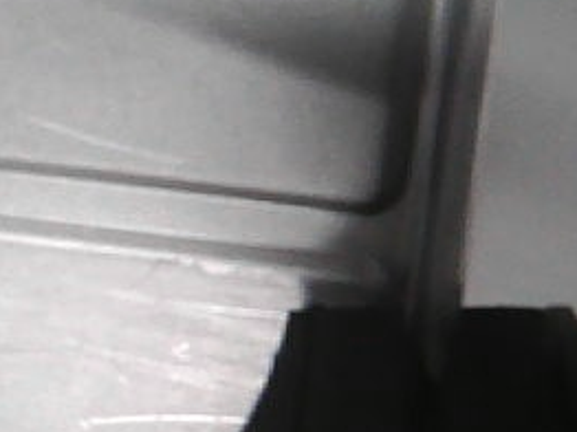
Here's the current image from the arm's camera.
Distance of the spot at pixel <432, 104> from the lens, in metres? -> 0.119 m
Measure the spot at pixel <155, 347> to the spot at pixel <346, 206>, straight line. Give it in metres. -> 0.032 m
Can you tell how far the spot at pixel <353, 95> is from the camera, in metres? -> 0.125 m
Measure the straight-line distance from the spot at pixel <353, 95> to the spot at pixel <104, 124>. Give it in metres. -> 0.032 m
